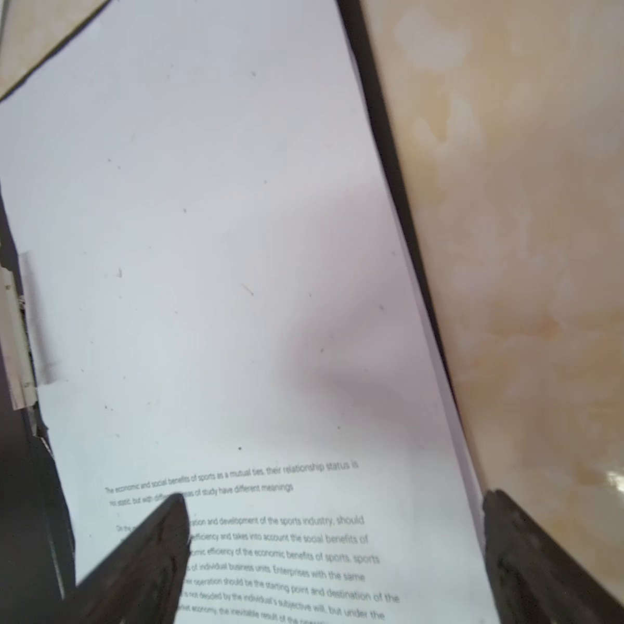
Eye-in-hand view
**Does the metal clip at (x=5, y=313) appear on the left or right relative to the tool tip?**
Left.

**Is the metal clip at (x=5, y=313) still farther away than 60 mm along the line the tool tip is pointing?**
Yes.

